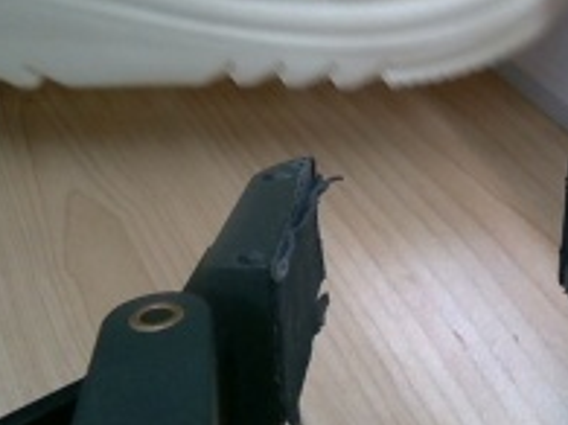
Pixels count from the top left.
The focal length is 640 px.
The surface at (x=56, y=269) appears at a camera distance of 0.236 meters.
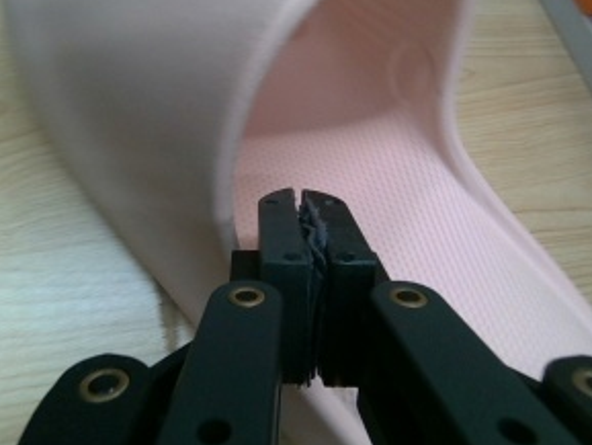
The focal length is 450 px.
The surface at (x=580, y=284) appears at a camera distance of 0.170 meters.
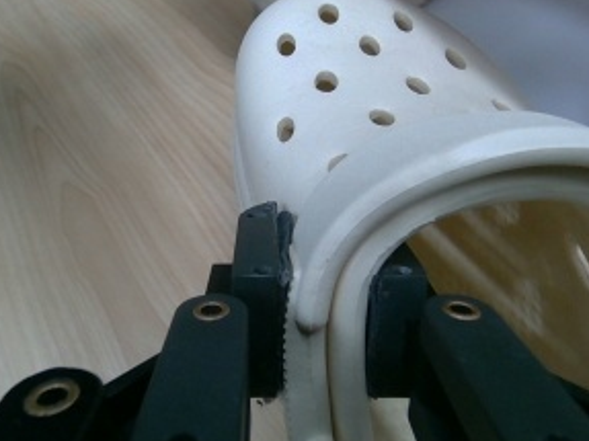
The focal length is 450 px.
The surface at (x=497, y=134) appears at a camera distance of 0.072 meters.
